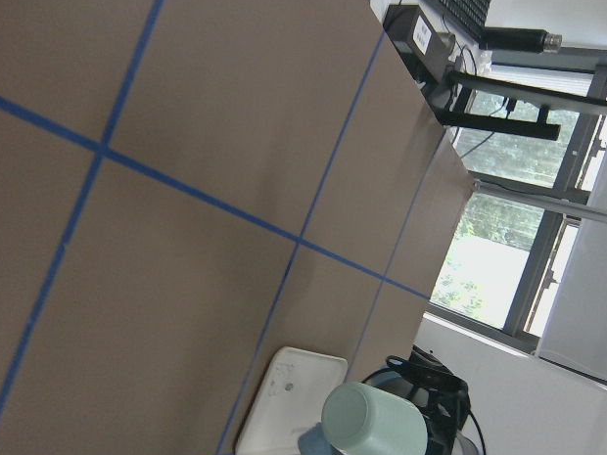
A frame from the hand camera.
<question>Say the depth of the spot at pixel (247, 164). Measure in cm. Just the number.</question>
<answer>63.9</answer>
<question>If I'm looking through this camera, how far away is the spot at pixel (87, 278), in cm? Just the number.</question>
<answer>50.0</answer>
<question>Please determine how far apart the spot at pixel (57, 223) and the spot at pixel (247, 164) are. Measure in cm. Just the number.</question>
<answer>26.2</answer>
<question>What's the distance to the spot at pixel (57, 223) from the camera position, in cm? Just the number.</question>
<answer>45.8</answer>
